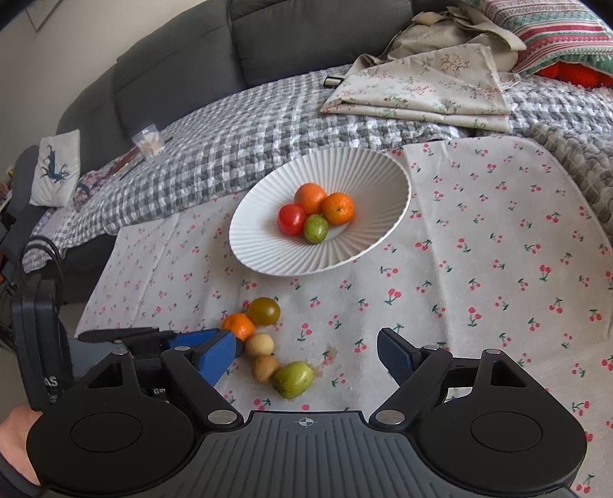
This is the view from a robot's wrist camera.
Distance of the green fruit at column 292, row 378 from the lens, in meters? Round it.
0.22 meters.

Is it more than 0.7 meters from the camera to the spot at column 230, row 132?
No.

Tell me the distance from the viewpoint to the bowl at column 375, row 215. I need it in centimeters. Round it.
30 centimeters.

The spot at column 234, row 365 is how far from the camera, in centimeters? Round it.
27 centimeters.

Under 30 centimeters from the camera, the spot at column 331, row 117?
No.

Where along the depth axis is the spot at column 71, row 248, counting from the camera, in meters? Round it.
0.66 meters.

